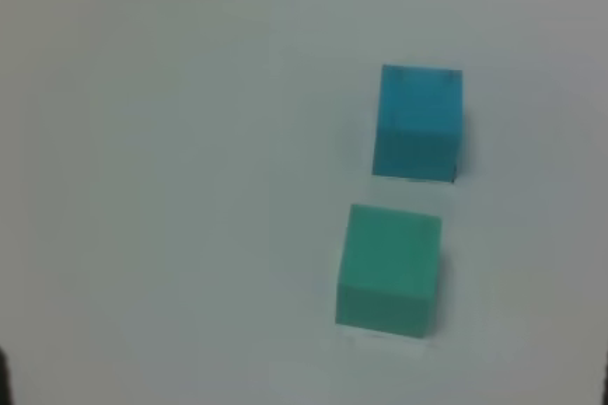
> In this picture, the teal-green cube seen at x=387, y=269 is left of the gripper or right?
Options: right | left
right
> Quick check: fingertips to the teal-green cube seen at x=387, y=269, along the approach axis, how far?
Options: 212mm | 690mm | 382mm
212mm
